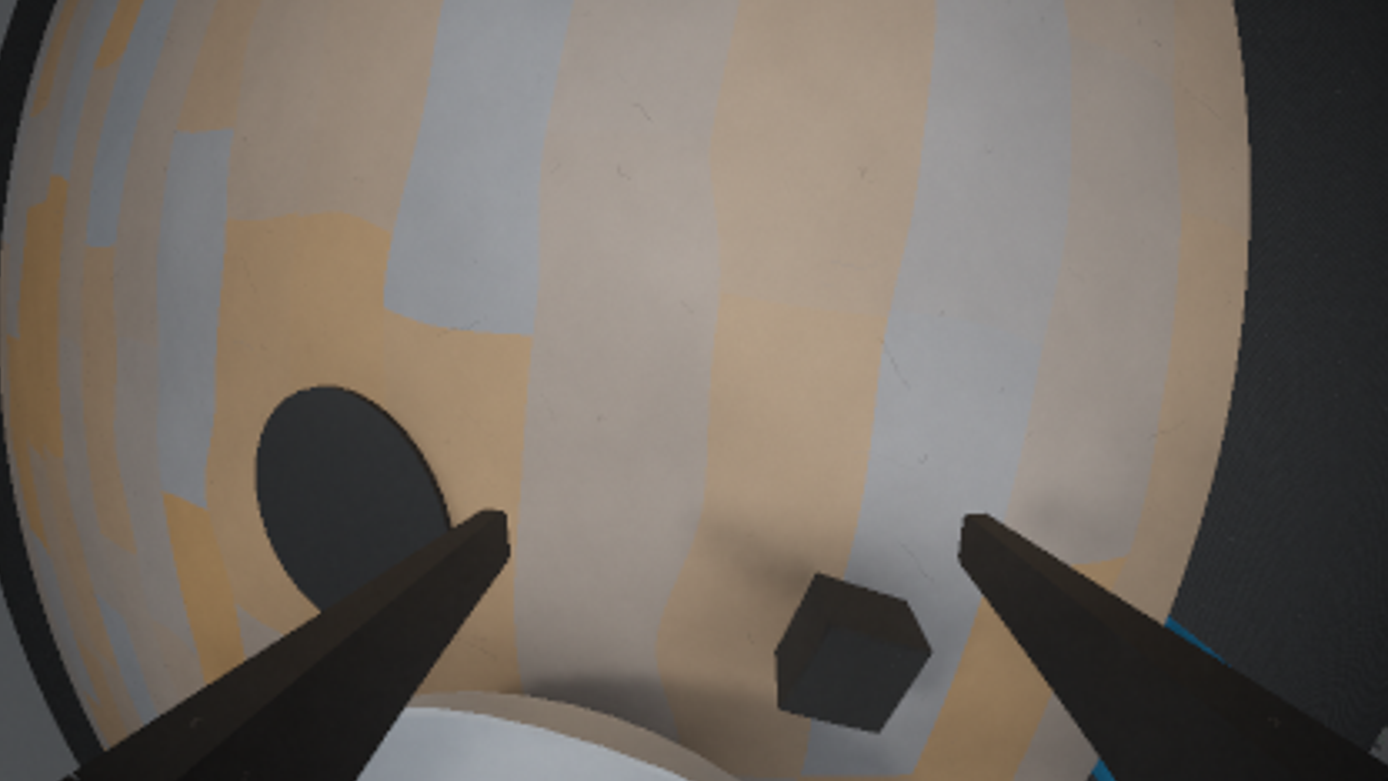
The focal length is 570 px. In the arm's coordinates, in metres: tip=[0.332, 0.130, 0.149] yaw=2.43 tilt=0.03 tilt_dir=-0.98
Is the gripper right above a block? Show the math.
Block: pixel (849, 655)
Going straight down, the gripper lands at: (739, 475)
Error right in the image ≈ 0.031 m
Error up in the image ≈ -0.043 m
Image right, in the arm's axes = (cos(yaw), sin(yaw)) = (cos(2.43), sin(2.43)) = (-0.757, 0.653)
Image up, in the arm's axes = (-sin(yaw), cos(yaw)) = (-0.653, -0.757)
Move = error right * image right + error up * image up = 0.031 * (-0.757, 0.653) + (-0.043) * (-0.653, -0.757) = (0.005, 0.053) m
New position = tip + move = (0.332, 0.130) + (0.005, 0.053) = (0.337, 0.183) m
Distance to move = sqrt(0.005^2 + 0.053^2) = 0.053 m
Lined up (within 0.02 m)? 0.053 >= 0.02, so no
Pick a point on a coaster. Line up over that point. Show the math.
Coaster: pixel (341, 492)
Going straight down, the gripper lands at: (739, 475)
Error right in the image ≈ -0.147 m
Error up in the image ≈ -0.015 m
Image right, in the arm's axes = (cos(yaw), sin(yaw)) = (cos(2.43), sin(2.43)) = (-0.757, 0.653)
Image up, in the arm's axes = (-sin(yaw), cos(yaw)) = (-0.653, -0.757)
Move = error right * image right + error up * image up = -0.147 * (-0.757, 0.653) + (-0.015) * (-0.653, -0.757) = (0.121, -0.085) m
New position = tip + move = (0.332, 0.130) + (0.121, -0.085) = (0.453, 0.045) m
Distance to move = sqrt(0.121^2 + (-0.085)^2) = 0.148 m
Lined up before moving (within 0.02 m)? 0.148 >= 0.02, so no
